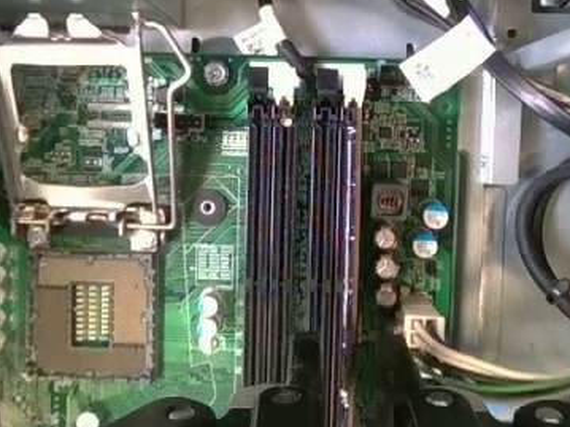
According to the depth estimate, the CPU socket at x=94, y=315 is 21.3 cm from the camera.
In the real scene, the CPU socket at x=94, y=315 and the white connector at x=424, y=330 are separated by 10.7 cm, point to point.
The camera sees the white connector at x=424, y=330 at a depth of 18.9 cm.
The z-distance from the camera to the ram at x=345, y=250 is 19.2 cm.
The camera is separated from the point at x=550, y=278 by 20.1 cm.
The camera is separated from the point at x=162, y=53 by 19.9 cm.
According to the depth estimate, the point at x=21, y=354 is 21.7 cm from the camera.
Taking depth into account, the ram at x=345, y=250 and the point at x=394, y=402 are 6.6 cm apart.
